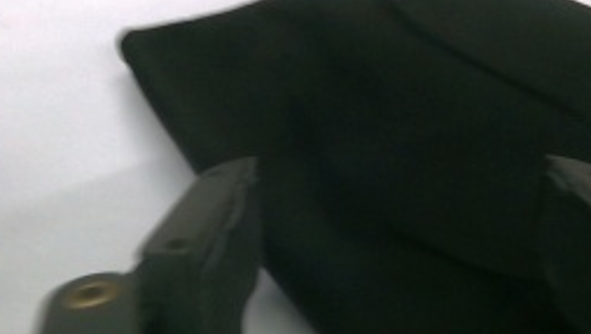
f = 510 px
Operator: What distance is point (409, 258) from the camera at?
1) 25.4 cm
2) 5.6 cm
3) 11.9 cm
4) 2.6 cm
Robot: 3
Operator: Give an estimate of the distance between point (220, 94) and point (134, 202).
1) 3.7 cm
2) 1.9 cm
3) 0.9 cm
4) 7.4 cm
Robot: 1
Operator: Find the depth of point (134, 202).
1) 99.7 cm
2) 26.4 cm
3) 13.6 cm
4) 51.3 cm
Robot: 3
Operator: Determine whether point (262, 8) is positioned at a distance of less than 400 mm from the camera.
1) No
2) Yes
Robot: 2
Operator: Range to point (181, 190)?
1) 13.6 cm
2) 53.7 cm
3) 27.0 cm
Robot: 1
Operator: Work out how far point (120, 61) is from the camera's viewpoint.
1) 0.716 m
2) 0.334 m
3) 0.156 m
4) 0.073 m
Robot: 3
